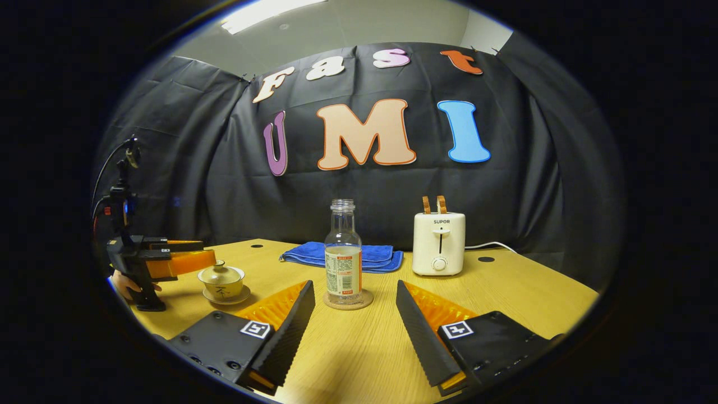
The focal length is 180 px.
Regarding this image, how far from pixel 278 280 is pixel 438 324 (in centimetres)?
39.2

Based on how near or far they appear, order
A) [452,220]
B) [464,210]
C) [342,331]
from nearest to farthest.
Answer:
[342,331]
[452,220]
[464,210]

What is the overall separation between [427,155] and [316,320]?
0.642 metres

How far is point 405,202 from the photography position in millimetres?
630

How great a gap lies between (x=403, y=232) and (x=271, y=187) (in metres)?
0.652

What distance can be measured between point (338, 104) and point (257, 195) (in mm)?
653

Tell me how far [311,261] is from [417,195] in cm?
43.8

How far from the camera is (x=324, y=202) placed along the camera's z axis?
2.381 ft

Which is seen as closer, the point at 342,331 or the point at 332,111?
the point at 342,331

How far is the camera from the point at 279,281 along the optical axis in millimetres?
358

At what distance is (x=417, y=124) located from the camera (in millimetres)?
594

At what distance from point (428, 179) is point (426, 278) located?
38.9cm

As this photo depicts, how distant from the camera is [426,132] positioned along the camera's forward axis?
587 mm

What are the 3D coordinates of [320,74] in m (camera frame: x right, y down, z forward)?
(-0.216, -0.841, 0.720)

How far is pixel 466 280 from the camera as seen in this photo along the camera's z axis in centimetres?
32.4

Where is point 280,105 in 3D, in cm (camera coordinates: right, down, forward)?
(-44.0, -64.7, 77.7)

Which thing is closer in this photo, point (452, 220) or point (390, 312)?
point (390, 312)

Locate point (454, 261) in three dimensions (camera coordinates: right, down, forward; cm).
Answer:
(21.9, 14.3, 35.2)

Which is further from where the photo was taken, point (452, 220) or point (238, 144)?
point (238, 144)

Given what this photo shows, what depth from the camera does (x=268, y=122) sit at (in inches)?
31.09

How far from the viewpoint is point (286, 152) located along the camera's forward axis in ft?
2.492

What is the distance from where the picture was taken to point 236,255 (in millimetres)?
528

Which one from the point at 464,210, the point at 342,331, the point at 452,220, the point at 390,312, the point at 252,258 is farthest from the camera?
the point at 464,210
